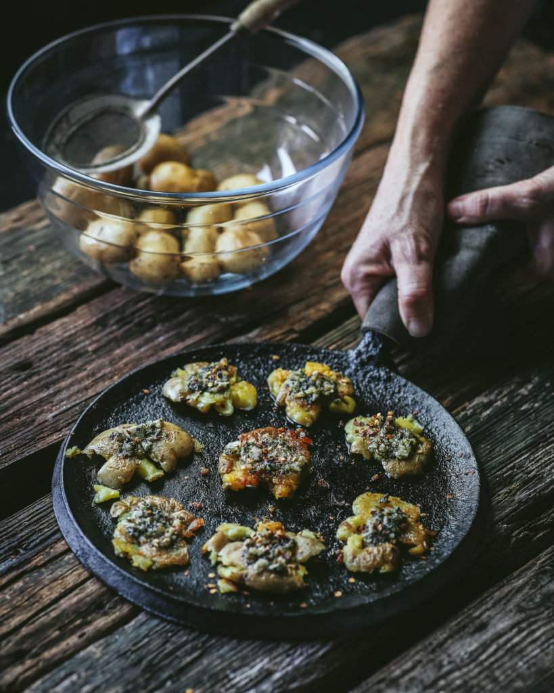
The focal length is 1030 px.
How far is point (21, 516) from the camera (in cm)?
63.9
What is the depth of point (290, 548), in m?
0.61
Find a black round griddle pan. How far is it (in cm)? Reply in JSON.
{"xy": [251, 504], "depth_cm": 63.9}
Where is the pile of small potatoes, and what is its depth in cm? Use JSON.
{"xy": [156, 223], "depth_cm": 69.9}
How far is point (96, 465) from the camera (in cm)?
64.7
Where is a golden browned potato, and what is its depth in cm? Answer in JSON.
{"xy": [263, 555], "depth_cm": 60.0}
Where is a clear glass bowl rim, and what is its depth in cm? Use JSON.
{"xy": [214, 194], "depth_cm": 66.8}
